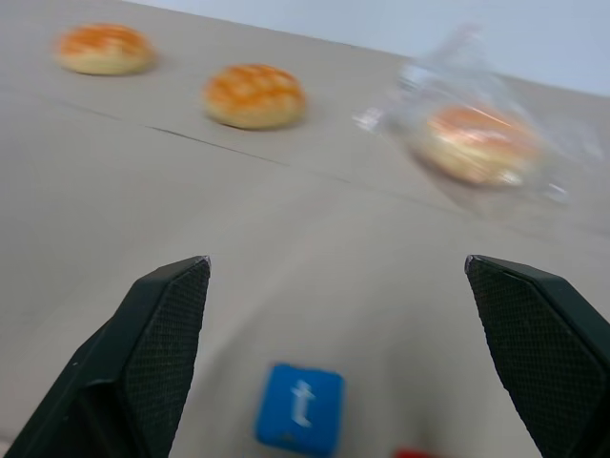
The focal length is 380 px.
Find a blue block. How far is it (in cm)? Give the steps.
Location: (299, 415)
Opposite edges: (262, 402), (340, 417)
Size in the image = sqrt((340 - 262)**2 + (417 - 402)**2) = 79 px
Real size ~ 3.0 cm
Distance = focal length * real size / size in the image = 380 * 3.0 / 79 = 14.4 cm
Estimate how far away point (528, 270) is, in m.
0.08
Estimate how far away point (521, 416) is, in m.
0.08
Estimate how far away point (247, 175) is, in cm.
28.2
